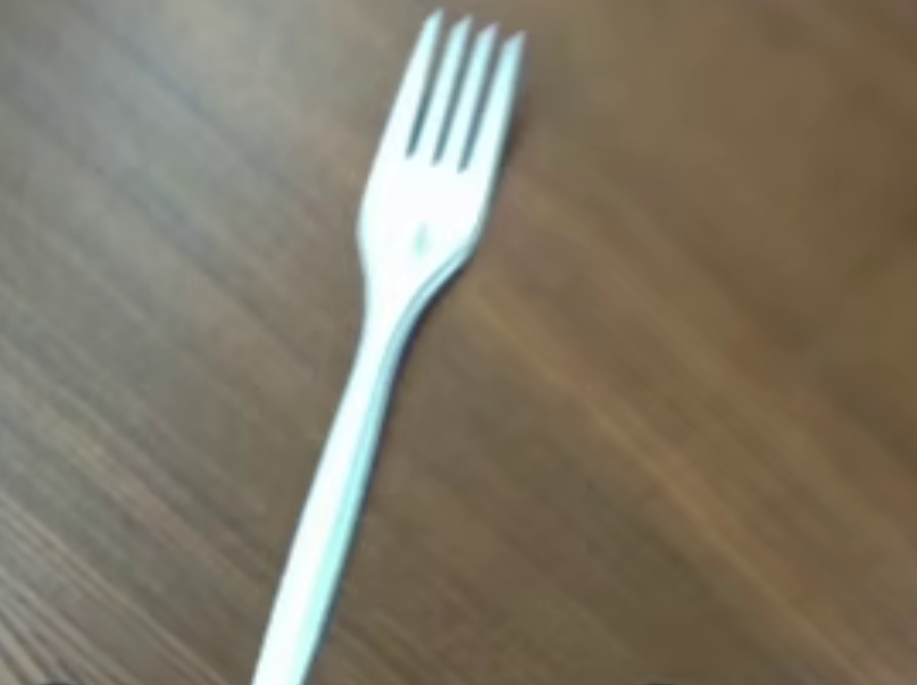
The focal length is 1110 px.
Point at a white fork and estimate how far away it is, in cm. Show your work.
Position in the image: (431, 175)
Opposite edges: (310, 668), (469, 30)
Size in the image = √((469 − 310)² + (668 − 30)²) = 658 px
True size ≈ 15.4 cm
Distance from the camera = focal length × true size ÷ size in the image = 1110 × 15.4 ÷ 658 = 26.0 cm
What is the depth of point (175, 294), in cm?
26.2
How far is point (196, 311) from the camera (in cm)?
26.1
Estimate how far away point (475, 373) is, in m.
0.258
